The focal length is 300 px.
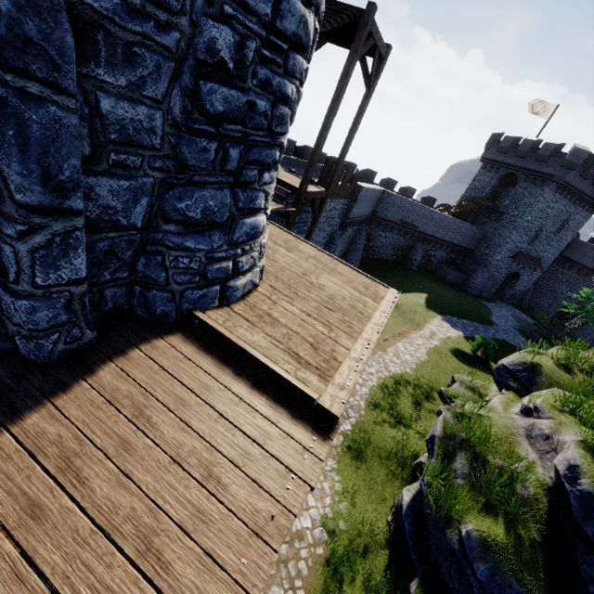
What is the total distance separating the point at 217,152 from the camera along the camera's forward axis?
3426mm

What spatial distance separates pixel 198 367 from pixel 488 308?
36.3m

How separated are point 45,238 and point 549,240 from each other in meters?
46.9

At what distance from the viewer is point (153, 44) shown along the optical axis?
2.42m

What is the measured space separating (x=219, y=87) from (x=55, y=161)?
1703 mm

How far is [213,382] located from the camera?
334cm

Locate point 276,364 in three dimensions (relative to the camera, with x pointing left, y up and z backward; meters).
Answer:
(0.27, -0.86, -3.78)

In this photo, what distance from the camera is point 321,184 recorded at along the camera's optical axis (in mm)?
16359

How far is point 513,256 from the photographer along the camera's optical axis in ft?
115

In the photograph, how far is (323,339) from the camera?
4.62m

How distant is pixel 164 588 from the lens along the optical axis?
1.87 meters

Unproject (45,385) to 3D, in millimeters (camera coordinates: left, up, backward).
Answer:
(2226, -786, -2633)

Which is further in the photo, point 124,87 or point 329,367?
point 329,367

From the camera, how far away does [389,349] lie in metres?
17.0

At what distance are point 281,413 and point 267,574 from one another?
1.40 m

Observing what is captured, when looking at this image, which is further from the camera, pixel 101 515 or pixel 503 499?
pixel 503 499

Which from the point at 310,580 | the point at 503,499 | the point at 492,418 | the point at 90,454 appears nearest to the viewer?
the point at 90,454

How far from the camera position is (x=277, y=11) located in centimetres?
309

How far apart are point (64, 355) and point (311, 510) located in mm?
7808

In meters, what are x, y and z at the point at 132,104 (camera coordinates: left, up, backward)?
(1.40, 1.63, -2.52)

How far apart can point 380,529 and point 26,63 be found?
35.1 feet

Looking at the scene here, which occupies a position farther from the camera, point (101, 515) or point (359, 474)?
point (359, 474)

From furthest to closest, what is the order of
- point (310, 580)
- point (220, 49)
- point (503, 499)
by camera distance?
1. point (310, 580)
2. point (503, 499)
3. point (220, 49)
